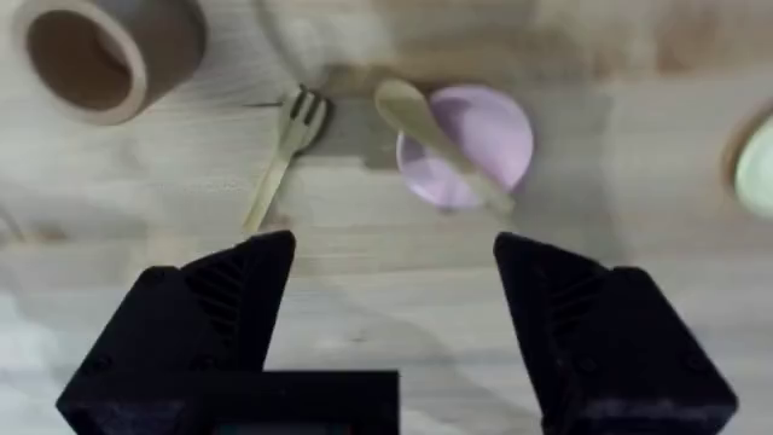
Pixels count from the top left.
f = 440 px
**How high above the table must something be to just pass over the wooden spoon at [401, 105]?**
It reaches 1.9 centimetres.

